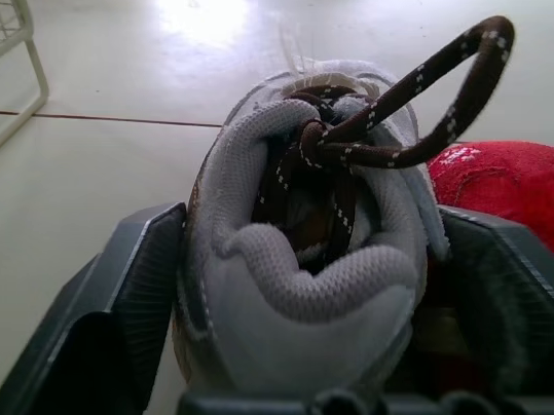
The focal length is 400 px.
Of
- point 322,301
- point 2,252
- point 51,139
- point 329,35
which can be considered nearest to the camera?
point 322,301

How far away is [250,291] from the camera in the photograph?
7.0 cm

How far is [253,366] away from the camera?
0.229 feet

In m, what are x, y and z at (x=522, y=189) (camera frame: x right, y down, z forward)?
(0.063, -0.005, 0.106)

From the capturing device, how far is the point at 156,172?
0.590 ft

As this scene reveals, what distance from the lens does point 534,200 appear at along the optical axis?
103 mm

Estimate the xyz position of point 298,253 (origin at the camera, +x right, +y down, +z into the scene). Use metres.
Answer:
(0.004, 0.009, 0.080)

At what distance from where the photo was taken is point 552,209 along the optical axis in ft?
0.334

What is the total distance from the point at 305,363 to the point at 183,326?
2.6 cm

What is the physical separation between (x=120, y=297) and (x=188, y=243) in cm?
2.1

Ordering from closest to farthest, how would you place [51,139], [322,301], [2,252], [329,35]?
[322,301]
[2,252]
[51,139]
[329,35]

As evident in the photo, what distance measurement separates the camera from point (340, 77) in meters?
0.102

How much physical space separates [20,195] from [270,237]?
0.141 meters

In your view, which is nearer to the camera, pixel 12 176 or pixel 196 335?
pixel 196 335

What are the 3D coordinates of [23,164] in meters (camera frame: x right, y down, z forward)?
(-0.116, -0.020, 0.178)

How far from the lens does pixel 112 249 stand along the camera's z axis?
2.82 inches

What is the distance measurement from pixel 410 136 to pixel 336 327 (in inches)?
1.76

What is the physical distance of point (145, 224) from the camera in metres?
0.077

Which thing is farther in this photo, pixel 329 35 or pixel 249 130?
pixel 329 35

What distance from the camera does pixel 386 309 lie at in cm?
6.8

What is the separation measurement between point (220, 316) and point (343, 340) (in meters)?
0.022

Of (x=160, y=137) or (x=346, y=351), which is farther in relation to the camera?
(x=160, y=137)

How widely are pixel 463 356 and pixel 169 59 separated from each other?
245 millimetres
